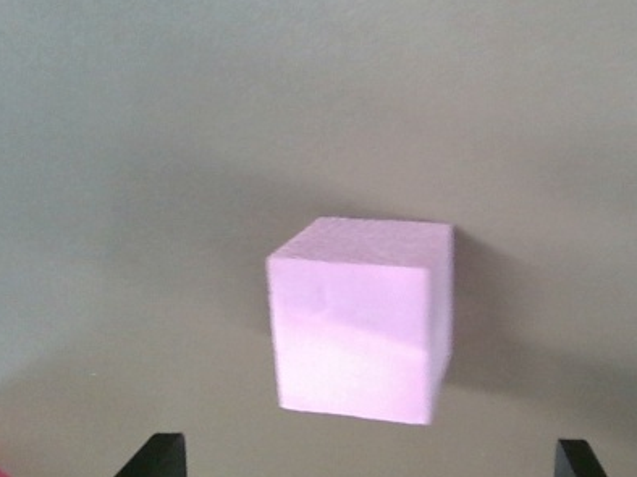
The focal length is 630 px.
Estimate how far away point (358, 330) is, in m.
0.23
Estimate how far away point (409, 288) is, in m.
0.22
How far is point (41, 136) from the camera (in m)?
0.30
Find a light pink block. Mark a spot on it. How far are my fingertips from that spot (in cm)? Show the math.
Where the fingertips would meet: at (371, 470), depth ≈ 16.4 cm
Light pink block: at (361, 290), depth ≈ 22.3 cm
Ahead = object depth - fingertip depth = 22.3 - 16.4 = 5.9 cm
Right of the fingertips ≈ -0.7 cm
Down from the fingertips ≈ -4.2 cm
Straight-line distance = √(ahead² + right² + down²) = √(5.9² + (-0.7)² + (-4.2)²) = 7.3 cm
